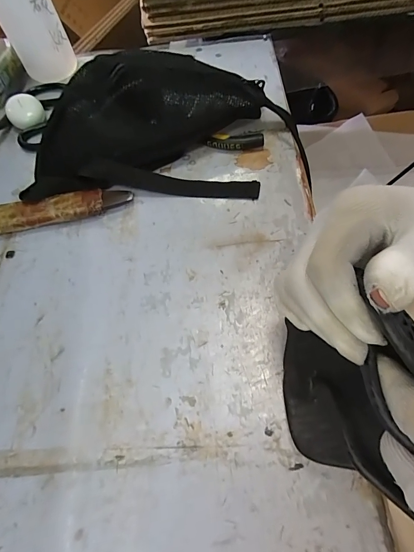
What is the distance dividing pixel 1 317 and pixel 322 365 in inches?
11.57

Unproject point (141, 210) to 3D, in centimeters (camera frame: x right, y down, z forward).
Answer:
(-7.2, -7.6, 38.0)

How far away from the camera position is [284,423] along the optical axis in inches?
10.35

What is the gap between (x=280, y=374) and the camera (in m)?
0.280

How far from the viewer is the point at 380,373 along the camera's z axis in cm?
18.0

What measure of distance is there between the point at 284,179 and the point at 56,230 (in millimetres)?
262

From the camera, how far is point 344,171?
35.23 inches

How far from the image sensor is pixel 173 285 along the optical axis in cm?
33.1

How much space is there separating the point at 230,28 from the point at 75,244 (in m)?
0.440

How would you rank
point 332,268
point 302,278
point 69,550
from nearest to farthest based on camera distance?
point 332,268, point 302,278, point 69,550

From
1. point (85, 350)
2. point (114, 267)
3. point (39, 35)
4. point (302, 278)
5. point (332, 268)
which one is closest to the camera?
point (332, 268)

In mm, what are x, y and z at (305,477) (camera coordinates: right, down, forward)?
(70, 140, 245)

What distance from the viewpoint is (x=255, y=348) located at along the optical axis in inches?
11.49

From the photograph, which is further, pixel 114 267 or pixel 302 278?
pixel 114 267

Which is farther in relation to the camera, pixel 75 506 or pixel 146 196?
pixel 146 196

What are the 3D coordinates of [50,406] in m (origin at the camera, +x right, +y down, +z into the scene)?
(-0.126, 0.103, 0.292)

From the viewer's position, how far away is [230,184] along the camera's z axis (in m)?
0.381

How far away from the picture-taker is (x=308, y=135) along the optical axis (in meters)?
0.789

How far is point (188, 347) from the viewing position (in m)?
0.301

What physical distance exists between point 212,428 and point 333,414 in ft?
0.299

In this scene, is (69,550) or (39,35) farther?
(39,35)

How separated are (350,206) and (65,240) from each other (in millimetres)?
300

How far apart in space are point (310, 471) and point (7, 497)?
0.218m
